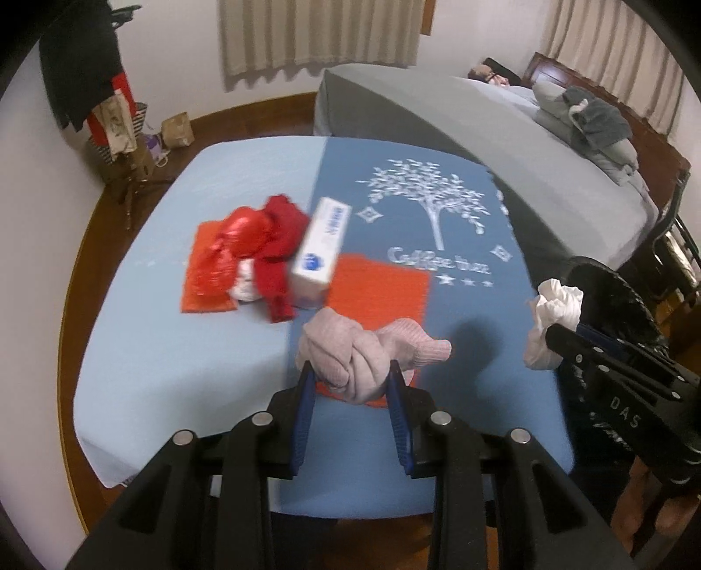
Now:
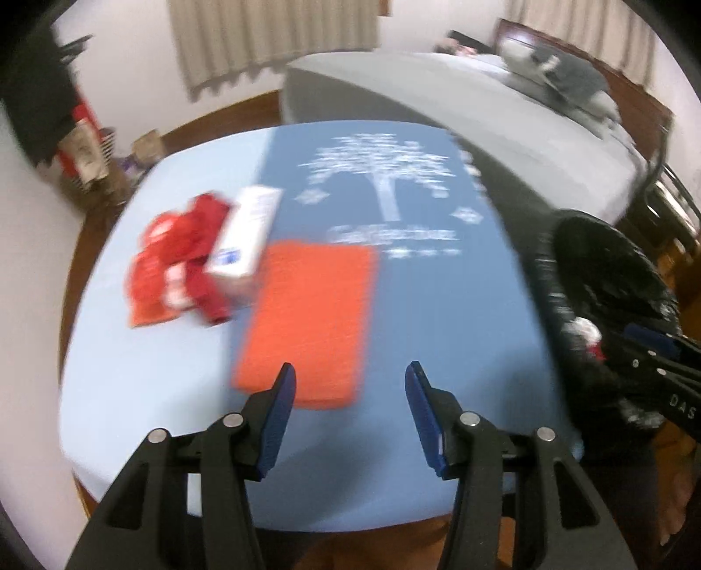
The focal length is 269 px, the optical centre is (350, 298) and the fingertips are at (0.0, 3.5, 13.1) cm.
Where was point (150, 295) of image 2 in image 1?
[218, 286]
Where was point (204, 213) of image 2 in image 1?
[278, 215]
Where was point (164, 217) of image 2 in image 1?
[240, 213]
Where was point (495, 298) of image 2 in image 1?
[518, 328]
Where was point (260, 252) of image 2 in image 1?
[335, 262]
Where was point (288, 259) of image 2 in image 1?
[355, 272]
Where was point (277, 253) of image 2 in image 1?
[345, 265]
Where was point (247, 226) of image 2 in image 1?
[327, 236]
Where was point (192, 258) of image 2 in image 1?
[263, 256]
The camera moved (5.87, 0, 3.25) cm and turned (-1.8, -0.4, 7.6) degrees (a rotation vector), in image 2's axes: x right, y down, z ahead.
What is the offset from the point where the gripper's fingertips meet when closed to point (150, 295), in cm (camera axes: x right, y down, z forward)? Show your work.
In image 1: (218, 286)
Lens distortion: too large to triangulate
Estimated depth ≈ 18.6 cm
Right of the camera ≈ -17.3 cm
Down from the camera ≈ -0.3 cm
Offset = (right, down, depth) - fingertips = (-17.3, -0.3, 18.6) - (0.0, 3.5, 13.1) = (-17.3, -3.8, 5.5) cm
Is that point where the fingertips would close? no
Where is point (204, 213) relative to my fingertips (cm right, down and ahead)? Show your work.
In image 1: (278, 215)
Lens distortion: too large to triangulate
Estimated depth ≈ 21.3 cm
Right of the camera ≈ -13.4 cm
Down from the camera ≈ -7.8 cm
Offset = (right, down, depth) - fingertips = (-13.4, -7.8, 21.3) - (0.0, 3.5, 13.1) = (-13.4, -11.3, 8.2) cm
Is that point where the fingertips would close? no
